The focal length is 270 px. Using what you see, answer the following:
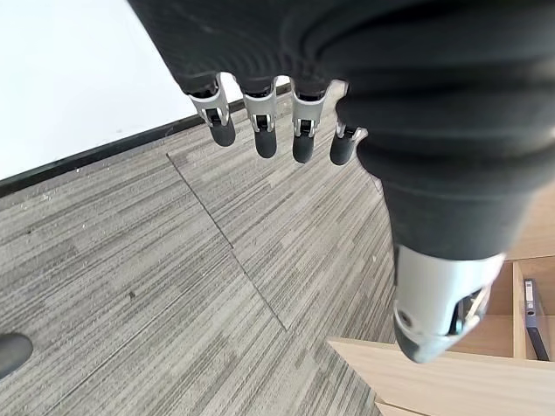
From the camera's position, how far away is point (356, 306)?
3.416ft

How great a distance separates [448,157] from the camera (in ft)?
0.187

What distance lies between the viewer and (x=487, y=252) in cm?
6.3

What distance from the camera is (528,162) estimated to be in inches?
2.03

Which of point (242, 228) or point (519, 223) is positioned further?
point (242, 228)

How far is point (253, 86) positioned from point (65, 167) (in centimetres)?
57.9

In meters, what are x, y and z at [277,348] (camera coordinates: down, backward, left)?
(0.394, -0.744, 0.000)

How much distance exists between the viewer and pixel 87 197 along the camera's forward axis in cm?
55.6

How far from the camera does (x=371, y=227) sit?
127.2cm

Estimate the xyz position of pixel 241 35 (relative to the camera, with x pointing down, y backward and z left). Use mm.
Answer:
(-41, -69, 9)

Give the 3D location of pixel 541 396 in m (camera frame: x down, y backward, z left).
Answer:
(0.381, -0.510, -0.534)

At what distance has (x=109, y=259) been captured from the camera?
1.801ft

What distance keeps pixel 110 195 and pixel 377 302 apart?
105.9 cm

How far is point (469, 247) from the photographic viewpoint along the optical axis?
0.063 meters

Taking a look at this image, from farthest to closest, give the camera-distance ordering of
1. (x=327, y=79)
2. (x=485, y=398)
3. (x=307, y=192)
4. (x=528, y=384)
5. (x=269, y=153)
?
1. (x=307, y=192)
2. (x=485, y=398)
3. (x=528, y=384)
4. (x=269, y=153)
5. (x=327, y=79)

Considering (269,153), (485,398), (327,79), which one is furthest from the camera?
(485,398)

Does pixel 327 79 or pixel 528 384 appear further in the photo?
pixel 528 384

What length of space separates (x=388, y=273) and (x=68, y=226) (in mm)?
1230

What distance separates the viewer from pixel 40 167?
0.518m

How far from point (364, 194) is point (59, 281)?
1167 mm

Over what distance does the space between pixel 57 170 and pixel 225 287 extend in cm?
42.8

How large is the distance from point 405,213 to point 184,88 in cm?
9.3

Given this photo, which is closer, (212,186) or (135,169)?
(135,169)
